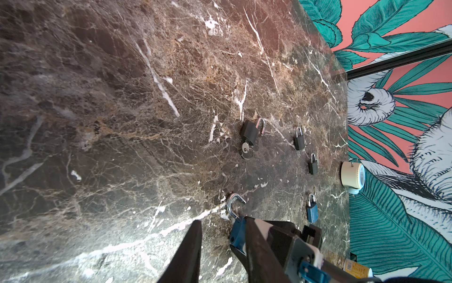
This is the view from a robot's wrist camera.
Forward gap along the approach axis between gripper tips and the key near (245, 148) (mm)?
161 millimetres.
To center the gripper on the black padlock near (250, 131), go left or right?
Confirmed: right.
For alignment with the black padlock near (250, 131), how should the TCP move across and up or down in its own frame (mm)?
You'd move 51 millimetres right and 22 millimetres down.
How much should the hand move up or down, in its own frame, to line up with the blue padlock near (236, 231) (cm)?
Go 13.3 centimetres down.
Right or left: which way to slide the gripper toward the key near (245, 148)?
That's right.
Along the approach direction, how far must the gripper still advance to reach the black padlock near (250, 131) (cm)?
The black padlock near (250, 131): 17.6 centimetres.
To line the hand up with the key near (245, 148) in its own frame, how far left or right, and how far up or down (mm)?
It's 42 millimetres right and 44 millimetres down in the gripper's frame.
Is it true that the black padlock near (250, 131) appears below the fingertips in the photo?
No.
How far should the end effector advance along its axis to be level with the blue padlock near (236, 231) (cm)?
8.8 centimetres.
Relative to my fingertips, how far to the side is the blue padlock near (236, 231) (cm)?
Best guess: 2.5 centimetres right.
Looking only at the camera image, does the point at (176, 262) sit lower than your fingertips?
Yes.
